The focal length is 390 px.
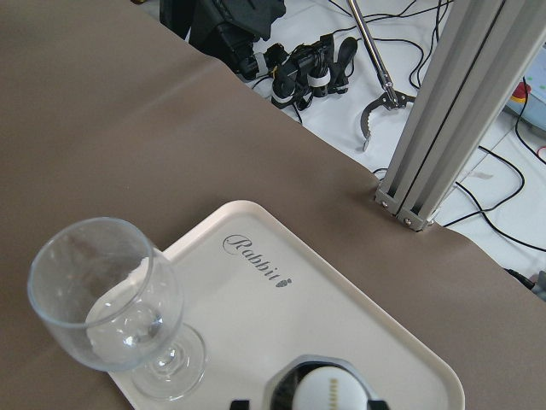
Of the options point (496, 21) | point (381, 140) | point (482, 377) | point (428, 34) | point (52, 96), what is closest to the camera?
point (496, 21)

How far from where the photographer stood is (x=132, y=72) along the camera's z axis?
60.0 centimetres

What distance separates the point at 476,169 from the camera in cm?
63.1

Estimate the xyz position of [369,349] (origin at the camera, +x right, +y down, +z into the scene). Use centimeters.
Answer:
(9.0, 13.8, 37.2)

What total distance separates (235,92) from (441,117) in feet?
1.069

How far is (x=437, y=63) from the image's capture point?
0.307 m

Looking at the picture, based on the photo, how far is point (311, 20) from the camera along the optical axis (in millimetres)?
861

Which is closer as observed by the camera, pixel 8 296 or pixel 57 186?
pixel 8 296

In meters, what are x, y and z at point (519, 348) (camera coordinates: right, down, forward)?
(0.234, 0.138, 0.375)

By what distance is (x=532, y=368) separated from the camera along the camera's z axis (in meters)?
0.364

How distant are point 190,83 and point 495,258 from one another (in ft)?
1.636

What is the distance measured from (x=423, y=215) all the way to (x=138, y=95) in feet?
1.382

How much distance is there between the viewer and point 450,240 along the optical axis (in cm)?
43.6

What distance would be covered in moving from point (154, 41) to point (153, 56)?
1.62 inches

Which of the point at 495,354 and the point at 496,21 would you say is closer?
the point at 496,21

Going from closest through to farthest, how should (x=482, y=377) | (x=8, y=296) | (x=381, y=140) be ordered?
(x=482, y=377)
(x=8, y=296)
(x=381, y=140)

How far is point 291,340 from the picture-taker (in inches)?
14.83

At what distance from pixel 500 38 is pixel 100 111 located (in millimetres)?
490

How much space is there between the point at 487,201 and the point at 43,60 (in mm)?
718

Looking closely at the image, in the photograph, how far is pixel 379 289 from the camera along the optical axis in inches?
16.01

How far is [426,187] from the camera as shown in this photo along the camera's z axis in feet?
1.295

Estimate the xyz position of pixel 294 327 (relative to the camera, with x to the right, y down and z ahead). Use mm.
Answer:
(20, 120, 383)

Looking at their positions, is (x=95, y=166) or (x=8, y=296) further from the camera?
(x=95, y=166)
